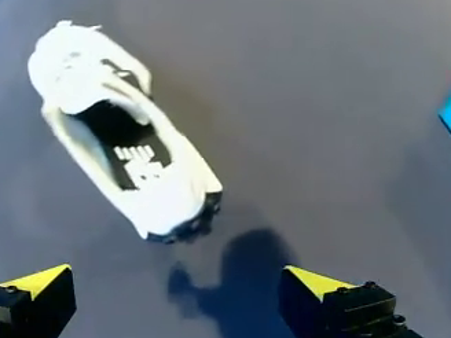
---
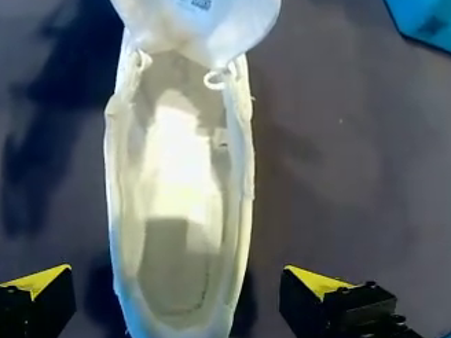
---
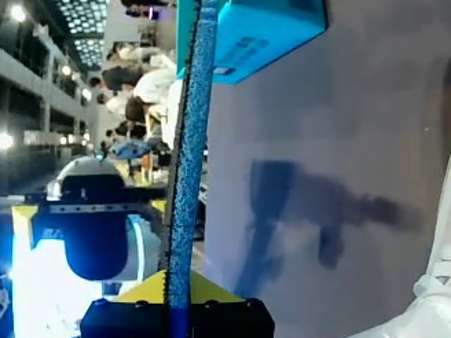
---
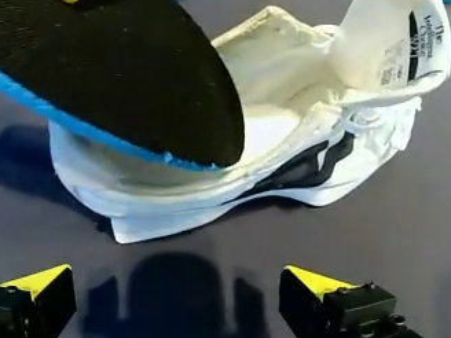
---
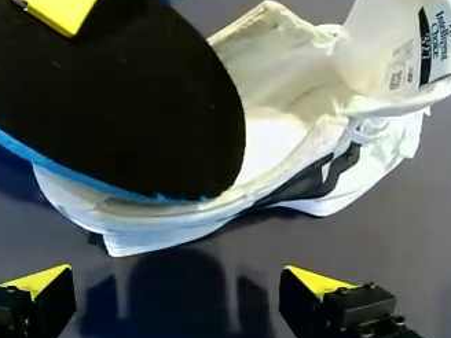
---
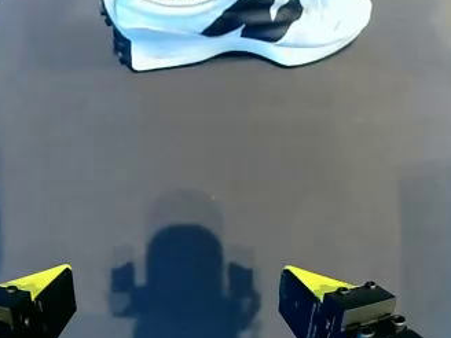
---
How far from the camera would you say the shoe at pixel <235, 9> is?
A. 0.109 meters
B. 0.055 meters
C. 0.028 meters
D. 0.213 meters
D.
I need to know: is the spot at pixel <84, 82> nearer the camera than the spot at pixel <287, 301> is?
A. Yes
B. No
B.
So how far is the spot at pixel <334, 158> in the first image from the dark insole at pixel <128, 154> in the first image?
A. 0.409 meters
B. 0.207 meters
B.
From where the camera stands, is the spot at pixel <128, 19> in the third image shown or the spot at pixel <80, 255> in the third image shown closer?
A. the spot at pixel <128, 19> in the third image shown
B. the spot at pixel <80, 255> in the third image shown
B.
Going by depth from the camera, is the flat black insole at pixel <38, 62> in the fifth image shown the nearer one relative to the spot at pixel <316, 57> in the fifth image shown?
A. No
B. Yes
B.
